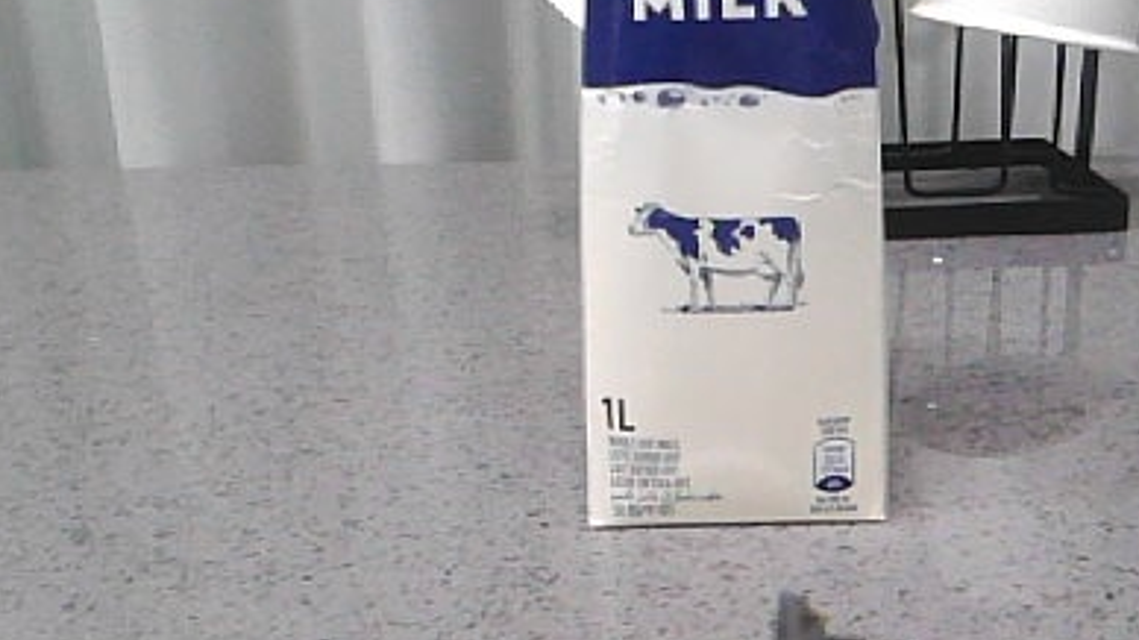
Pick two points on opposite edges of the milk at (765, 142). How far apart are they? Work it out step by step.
True span ≈ 6.6 cm
Opposite edges: (580, 147), (879, 140)
Span in pixels = √((879 − 580)² + (147 − 140)²) = 299 px
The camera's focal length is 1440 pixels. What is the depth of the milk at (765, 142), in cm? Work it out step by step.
Distance = focal length × true span / span in pixels = 1440 × 6.6 / 299 = 31.8 cm
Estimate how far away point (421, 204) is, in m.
0.680
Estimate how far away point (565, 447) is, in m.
0.408
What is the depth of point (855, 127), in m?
0.315
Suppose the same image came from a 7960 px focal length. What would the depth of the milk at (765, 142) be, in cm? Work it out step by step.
Distance = focal length × true span / span in pixels = 7960 × 6.6 / 299 = 175.7 cm
